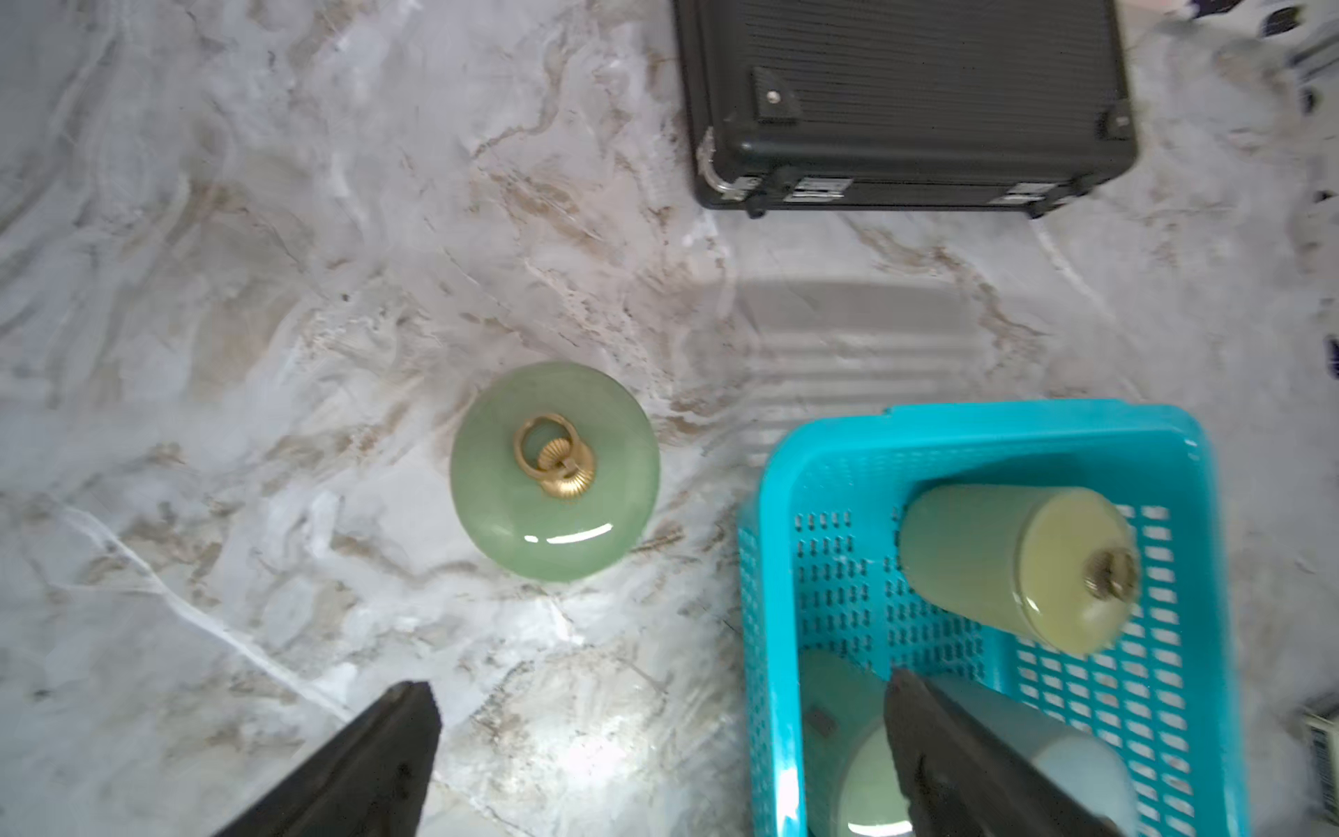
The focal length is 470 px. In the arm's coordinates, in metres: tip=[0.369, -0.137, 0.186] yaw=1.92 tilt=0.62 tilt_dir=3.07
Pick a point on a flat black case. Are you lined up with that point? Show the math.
Flat black case: at (905, 100)
Going straight down, the gripper lands at: (575, 561)
Error right in the picture: about 0.169 m
Error up in the picture: about 0.235 m
Picture right, in the arm's axes = (cos(yaw), sin(yaw)) = (cos(1.92), sin(1.92)) = (-0.342, 0.940)
Picture up, in the arm's axes = (-sin(yaw), cos(yaw)) = (-0.940, -0.342)
Move = error right * picture right + error up * picture up = 0.169 * (-0.342, 0.940) + 0.235 * (-0.940, -0.342) = (-0.279, 0.078) m
Goal = tip + move = (0.369, -0.137) + (-0.279, 0.078) = (0.090, -0.059) m
Length of the move = sqrt((-0.279)^2 + 0.078^2) = 0.290 m
Lined up (within 0.02 m)? 0.290 >= 0.02, so no
